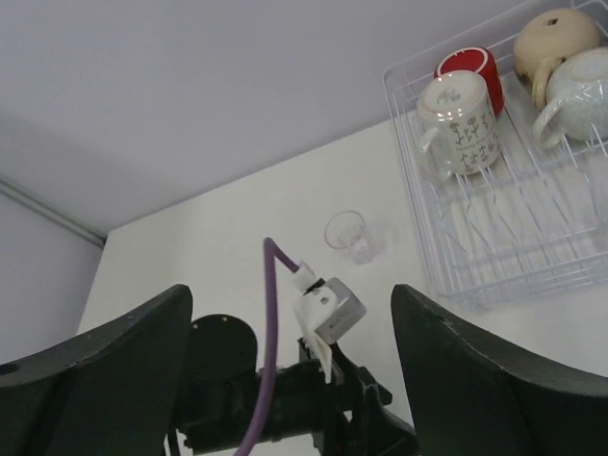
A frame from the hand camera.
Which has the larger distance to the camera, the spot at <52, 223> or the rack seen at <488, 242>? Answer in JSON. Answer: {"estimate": "spot at <52, 223>"}
